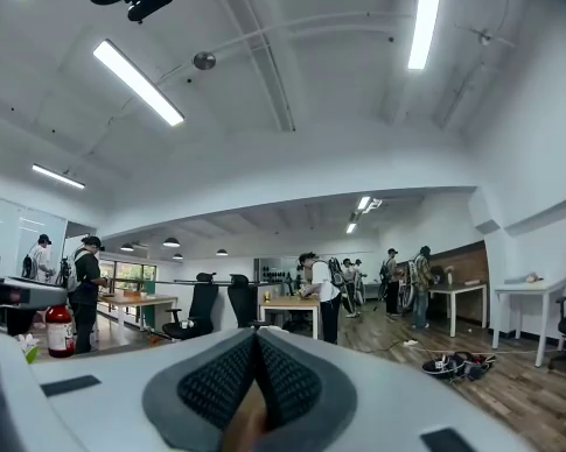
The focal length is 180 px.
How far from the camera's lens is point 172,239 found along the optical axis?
489.1cm

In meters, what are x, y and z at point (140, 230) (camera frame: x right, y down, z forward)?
(-3.128, 0.032, 3.169)

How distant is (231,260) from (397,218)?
552.6cm

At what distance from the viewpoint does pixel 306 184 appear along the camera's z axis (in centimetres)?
244.9

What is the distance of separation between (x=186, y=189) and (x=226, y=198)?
98.3 cm

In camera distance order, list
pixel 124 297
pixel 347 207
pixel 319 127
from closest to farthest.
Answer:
pixel 124 297 → pixel 319 127 → pixel 347 207

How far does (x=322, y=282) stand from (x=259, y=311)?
980 mm

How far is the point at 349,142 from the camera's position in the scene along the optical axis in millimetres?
2474

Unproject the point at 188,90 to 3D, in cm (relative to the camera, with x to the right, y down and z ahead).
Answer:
(-125.2, -196.1, 196.2)

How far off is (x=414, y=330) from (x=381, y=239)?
3.075 meters

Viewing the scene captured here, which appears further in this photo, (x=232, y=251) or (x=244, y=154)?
(x=232, y=251)

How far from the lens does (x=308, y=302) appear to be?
2360mm

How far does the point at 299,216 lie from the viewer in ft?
18.434

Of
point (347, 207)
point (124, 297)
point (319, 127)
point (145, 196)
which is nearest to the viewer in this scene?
point (124, 297)

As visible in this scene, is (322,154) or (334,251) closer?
(322,154)

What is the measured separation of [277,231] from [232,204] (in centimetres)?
337.3

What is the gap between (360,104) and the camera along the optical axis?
2333 mm

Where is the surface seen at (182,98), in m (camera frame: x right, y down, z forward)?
(-1.399, -1.931, 2.065)

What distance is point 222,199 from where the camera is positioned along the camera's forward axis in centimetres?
271.1

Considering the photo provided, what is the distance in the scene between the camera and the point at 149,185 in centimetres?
329.4

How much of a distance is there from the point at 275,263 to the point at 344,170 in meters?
4.029

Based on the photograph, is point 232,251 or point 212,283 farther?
point 232,251

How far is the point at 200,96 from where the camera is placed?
2100 millimetres
